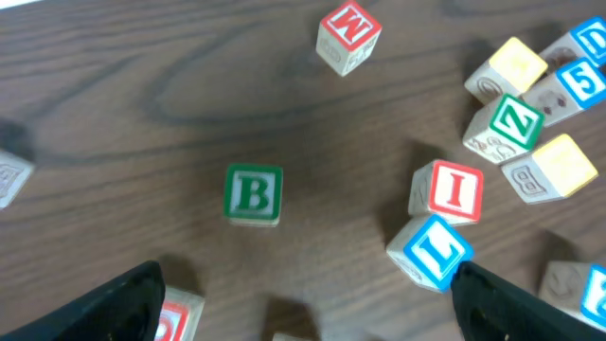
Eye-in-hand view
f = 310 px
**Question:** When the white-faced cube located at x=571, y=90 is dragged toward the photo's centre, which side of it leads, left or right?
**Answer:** Left

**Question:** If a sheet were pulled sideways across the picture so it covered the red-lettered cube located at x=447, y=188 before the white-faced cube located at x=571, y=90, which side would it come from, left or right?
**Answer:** Left

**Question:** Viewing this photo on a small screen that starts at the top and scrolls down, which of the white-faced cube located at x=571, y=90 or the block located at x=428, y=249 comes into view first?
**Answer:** The white-faced cube

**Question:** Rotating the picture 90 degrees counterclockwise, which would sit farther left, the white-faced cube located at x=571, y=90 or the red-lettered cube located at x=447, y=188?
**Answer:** The white-faced cube

